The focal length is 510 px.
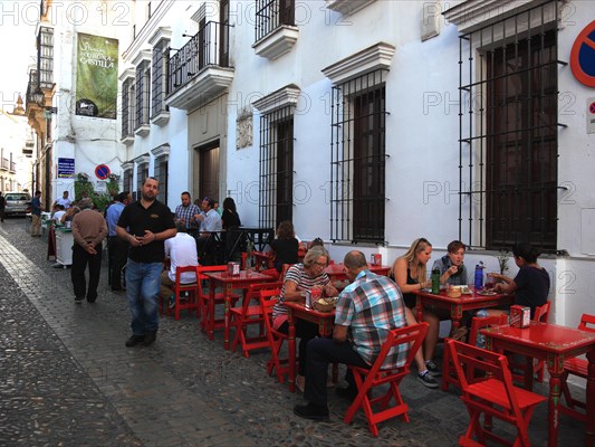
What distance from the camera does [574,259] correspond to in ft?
15.7

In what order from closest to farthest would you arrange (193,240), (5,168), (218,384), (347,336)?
1. (347,336)
2. (218,384)
3. (193,240)
4. (5,168)

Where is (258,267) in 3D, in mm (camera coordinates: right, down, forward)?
(-624, 707, 8173)

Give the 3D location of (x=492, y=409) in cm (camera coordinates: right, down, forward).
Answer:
(118, 112, 305)

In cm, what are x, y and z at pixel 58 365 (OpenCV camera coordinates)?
(-225, 134, 484)

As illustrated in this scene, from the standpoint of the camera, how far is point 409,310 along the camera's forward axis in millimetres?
5221

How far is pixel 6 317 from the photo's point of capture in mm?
6754

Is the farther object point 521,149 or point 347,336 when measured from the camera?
point 521,149

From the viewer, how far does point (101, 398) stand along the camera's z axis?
4.08 meters

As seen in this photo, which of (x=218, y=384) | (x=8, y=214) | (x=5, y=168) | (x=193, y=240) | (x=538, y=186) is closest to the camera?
(x=218, y=384)

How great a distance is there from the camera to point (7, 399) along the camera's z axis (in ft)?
13.2

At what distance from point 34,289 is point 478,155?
758 cm

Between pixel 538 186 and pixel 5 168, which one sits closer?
pixel 538 186

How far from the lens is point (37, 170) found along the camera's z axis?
37259mm

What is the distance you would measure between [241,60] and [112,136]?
47.2ft

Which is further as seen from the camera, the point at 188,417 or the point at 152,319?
the point at 152,319

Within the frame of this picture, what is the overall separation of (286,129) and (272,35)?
1.75m

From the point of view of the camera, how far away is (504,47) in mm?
5523

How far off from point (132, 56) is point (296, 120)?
13894 mm

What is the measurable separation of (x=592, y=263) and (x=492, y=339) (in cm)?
175

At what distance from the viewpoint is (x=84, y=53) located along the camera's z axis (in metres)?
22.5

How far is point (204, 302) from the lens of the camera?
664 centimetres

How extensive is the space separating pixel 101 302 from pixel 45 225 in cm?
1348
